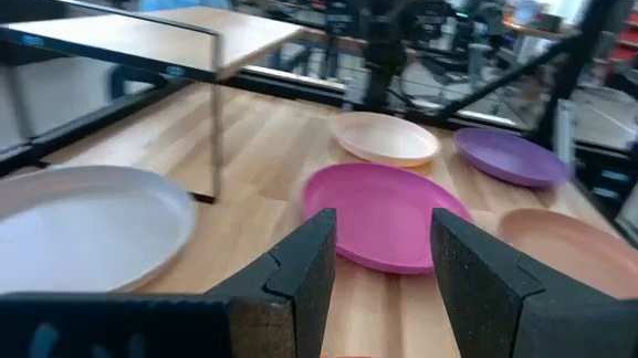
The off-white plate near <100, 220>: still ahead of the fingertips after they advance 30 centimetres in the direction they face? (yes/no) no
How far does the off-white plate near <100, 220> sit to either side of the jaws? 251 millimetres left
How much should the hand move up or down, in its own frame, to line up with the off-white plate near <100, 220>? 109 millimetres down
